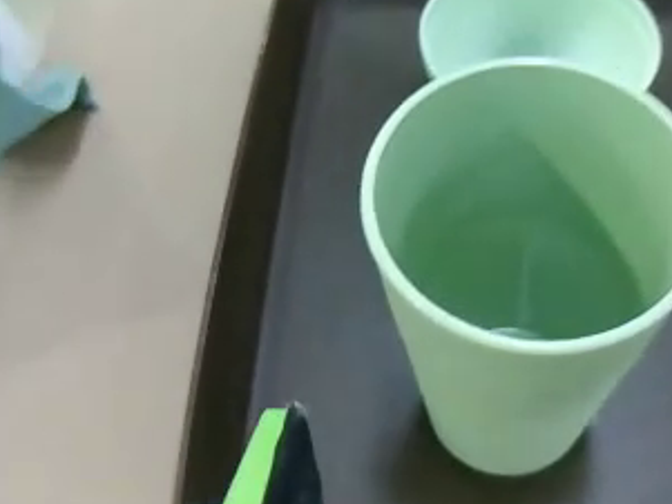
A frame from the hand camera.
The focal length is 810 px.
please estimate depth for the spot at pixel (398, 395)
Report lengths in mm. 339
How far is the spot at pixel (237, 103) from where the picture was taken? Report lengths in mm. 431
I need the depth offset of the spot at pixel (389, 103) relative to the spot at pixel (97, 473), please. Report lengths in mm. 79
Compare the spot at pixel (570, 154) with the green cup @ (530, 277): which one is closer to the camera? spot at pixel (570, 154)
depth of the spot at pixel (405, 143)
Report lengths in mm. 213
How far off is the spot at pixel (429, 97) from whoever took this picture? Report lengths in mm. 209
How far would I have to move to get from the spot at pixel (405, 143) to the green cup @ (530, 277) in a straight line? Report lengths in mm. 109
